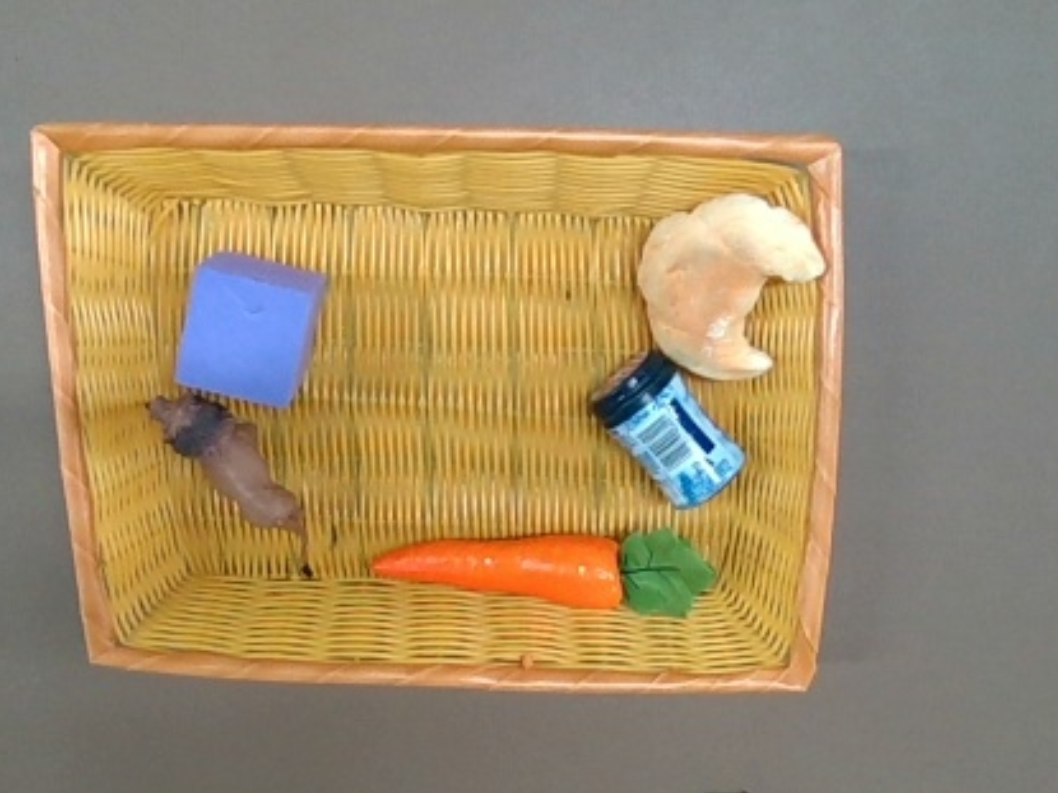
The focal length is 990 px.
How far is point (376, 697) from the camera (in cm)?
59.5
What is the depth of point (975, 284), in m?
0.536
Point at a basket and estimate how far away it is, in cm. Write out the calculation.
Location: (480, 251)
Endpoints: (55, 402), (838, 414)
Apparent size = √((838 − 55)² + (414 − 402)²) = 783 px
Physical size ≈ 39.4 cm
Distance from the camera = focal length × physical size ÷ apparent size = 990 × 39.4 ÷ 783 = 49.8 cm
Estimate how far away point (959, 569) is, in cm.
56.8
